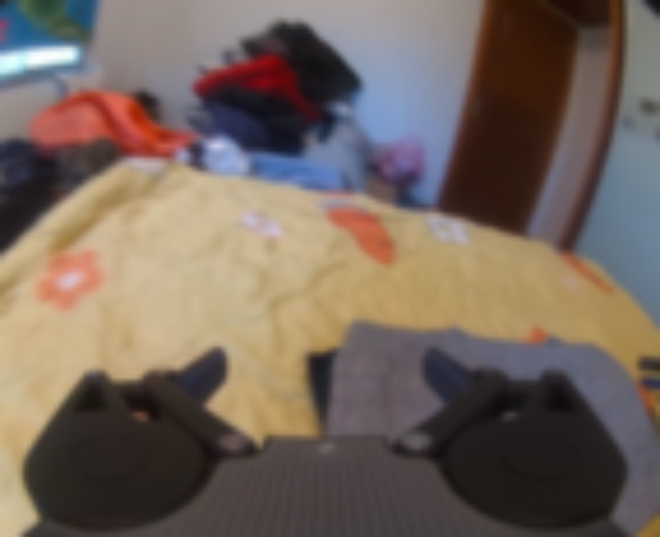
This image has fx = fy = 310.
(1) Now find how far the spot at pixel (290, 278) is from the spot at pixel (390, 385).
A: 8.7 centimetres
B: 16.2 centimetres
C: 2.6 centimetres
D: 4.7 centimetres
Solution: B
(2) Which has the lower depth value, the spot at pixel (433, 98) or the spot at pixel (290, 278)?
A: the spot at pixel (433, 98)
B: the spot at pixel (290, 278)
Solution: B
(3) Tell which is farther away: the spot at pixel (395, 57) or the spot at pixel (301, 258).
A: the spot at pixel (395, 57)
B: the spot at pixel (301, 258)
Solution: A
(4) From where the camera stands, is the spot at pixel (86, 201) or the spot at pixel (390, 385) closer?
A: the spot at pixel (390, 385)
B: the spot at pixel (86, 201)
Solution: A
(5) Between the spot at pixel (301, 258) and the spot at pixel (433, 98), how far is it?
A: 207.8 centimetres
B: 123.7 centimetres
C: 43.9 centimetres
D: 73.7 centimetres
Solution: A
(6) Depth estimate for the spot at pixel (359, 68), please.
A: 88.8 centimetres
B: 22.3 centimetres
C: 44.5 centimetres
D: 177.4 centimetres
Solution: D
